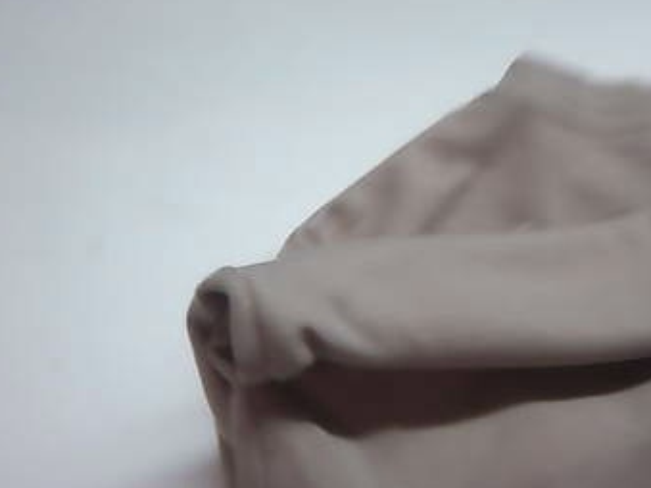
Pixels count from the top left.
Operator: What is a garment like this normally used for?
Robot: Wearing on the body
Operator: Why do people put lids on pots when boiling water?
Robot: A lid traps heat so the water boils faster.
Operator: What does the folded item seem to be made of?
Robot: Soft fabric
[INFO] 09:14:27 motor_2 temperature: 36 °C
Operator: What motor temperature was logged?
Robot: 36 °C
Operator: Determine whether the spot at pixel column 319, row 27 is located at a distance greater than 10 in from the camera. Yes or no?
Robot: Yes
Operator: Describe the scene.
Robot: A crumpled piece of greyish-beige cloth, possibly a garment, lies against a plain pale surface. It has soft folds, with one long fold casting a dark shadow beneath it. The image is slightly blurry and nothing else is clearly visible.
